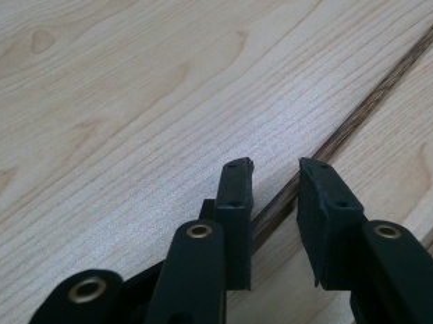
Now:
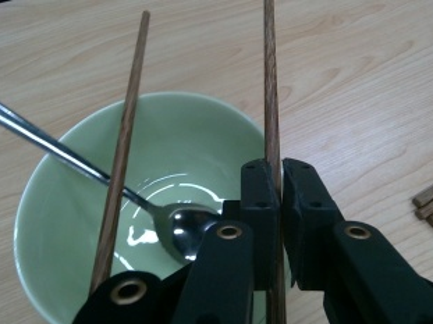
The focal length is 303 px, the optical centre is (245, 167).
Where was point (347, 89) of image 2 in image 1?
[19, 227]
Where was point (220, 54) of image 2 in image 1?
out of view
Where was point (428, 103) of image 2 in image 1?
hidden
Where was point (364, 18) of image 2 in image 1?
[99, 27]
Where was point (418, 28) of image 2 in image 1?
[205, 31]
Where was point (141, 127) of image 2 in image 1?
out of view
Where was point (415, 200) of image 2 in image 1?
out of view
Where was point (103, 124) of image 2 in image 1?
out of view
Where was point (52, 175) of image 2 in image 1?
out of view
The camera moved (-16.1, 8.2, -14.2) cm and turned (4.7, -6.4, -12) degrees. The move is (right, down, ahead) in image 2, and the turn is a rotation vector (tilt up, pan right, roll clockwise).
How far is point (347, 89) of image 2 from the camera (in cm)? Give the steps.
Same point in image 1: (19, 227)
Lens distortion: small
Without the rotation = (19, 227) rotated by (-4.7, 6.4, 12) degrees = (56, 205)
Disparity in x = 56 - 347 = -291 px
Pixels from centre = 56 - 245 = -189 px
Depth = (focal length * move right - pixels from centre * move ahead) / disparity = (303 * (-16.1) - (-189) * (-14.2)) / (-291) = (-4878.3 - 2683.8) / (-291) = -7562.1 / (-291) = 26.0 cm
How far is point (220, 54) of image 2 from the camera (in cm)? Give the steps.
Same point in image 1: out of view, so can't triangulate
Depth by eye ≈ 28.0 cm
